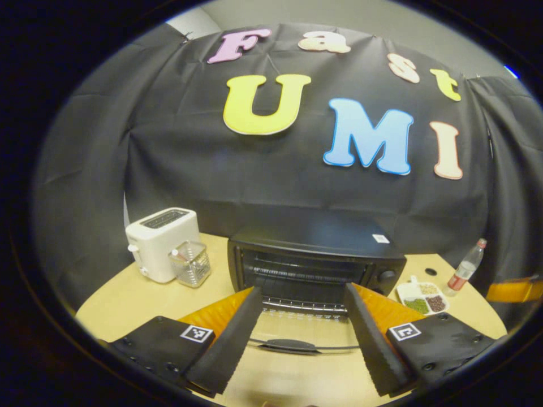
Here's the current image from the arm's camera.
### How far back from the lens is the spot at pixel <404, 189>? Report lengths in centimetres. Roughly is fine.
approx. 58cm

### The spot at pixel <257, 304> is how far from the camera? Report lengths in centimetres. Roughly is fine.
approx. 13cm

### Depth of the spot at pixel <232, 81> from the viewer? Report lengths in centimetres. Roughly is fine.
approx. 59cm

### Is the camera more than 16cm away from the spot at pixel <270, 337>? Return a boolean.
true

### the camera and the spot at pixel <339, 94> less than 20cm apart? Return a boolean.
false

